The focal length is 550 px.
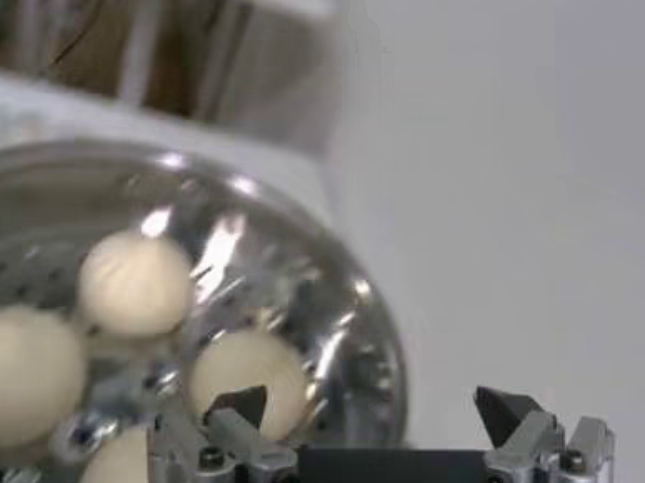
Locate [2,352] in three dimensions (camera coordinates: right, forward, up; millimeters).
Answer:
(-159, 279, -56)

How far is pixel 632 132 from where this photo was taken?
410mm

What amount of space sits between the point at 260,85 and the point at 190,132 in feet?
1.94

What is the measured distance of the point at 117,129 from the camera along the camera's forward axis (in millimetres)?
770

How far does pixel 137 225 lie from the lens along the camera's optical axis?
43.2 centimetres

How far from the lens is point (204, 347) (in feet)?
1.24

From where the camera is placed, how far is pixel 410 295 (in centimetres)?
63.9

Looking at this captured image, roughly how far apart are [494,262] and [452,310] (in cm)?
7.4

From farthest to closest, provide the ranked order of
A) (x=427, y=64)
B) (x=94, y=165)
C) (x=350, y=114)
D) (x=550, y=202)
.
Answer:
(x=350, y=114) > (x=427, y=64) > (x=550, y=202) > (x=94, y=165)

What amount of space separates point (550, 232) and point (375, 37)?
494 millimetres

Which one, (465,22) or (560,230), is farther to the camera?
(465,22)

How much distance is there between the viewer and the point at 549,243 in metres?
0.46

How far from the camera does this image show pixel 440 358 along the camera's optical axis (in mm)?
569

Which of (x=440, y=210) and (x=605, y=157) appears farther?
(x=440, y=210)

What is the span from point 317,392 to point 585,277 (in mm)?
227

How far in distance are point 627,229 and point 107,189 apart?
0.38 meters

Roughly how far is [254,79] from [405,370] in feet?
4.02

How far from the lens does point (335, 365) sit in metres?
0.39

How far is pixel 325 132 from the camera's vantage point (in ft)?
3.15

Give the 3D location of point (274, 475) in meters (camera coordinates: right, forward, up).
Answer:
(-0.013, 0.142, -0.062)

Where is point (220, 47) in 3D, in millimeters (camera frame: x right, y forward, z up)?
(-314, 1772, 602)

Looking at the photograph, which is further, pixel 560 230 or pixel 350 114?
pixel 350 114

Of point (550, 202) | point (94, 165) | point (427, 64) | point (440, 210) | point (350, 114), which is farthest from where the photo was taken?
point (350, 114)
